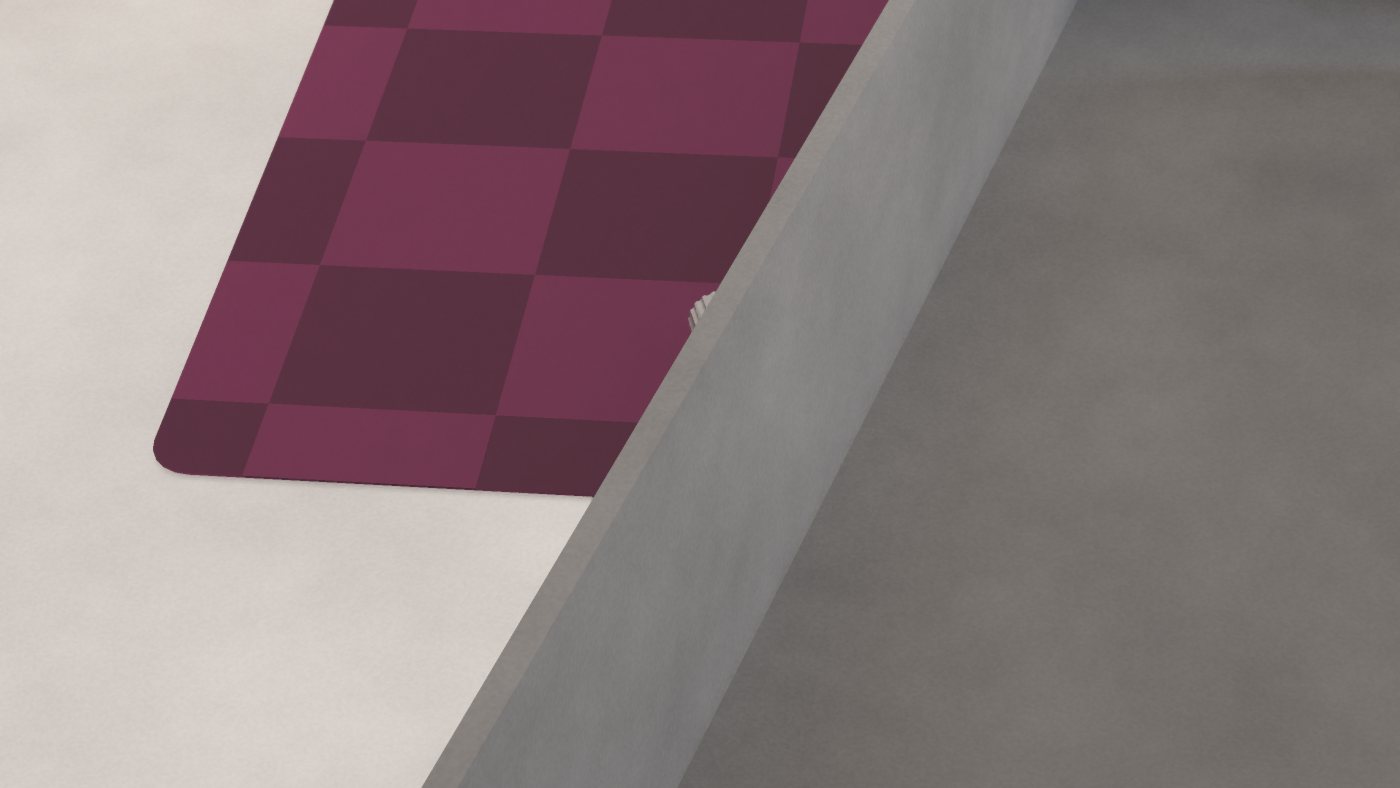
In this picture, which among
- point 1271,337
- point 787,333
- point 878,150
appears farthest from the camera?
point 1271,337

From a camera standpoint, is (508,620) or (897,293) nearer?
(508,620)

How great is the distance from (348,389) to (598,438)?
2.00 inches

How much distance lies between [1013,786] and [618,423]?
11.7 centimetres

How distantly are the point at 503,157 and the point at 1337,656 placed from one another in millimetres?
216

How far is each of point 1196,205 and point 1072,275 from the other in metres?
0.034

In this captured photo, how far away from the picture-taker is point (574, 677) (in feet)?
1.437

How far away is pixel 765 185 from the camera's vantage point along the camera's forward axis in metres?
0.631

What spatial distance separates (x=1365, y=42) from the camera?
2.161 feet

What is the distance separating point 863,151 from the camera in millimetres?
531

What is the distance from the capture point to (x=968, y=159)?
0.607 meters

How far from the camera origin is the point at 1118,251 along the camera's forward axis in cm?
60.5

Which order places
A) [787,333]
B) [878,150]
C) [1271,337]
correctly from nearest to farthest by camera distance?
[787,333] → [878,150] → [1271,337]

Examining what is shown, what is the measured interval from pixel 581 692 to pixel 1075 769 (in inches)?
3.82

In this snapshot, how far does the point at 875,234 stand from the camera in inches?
21.64

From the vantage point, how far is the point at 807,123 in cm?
64.8

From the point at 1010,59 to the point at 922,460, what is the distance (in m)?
0.106

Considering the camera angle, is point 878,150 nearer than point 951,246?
Yes

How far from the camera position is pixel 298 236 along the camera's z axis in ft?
2.047

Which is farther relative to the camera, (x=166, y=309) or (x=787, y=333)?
(x=166, y=309)

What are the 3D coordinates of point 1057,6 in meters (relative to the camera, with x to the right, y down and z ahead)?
(0.076, -0.083, 0.658)

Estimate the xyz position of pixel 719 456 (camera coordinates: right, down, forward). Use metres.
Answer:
(0.003, 0.010, 0.485)

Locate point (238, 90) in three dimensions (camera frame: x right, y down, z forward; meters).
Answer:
(-0.100, -0.066, 0.667)
